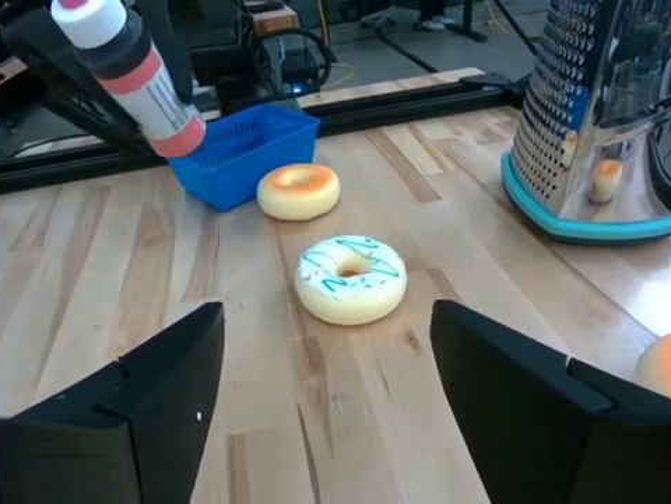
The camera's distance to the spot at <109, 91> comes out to 206 mm.
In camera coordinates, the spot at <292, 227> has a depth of 434 mm.
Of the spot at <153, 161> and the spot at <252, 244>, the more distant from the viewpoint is the spot at <153, 161>.
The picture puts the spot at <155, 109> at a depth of 216 mm.
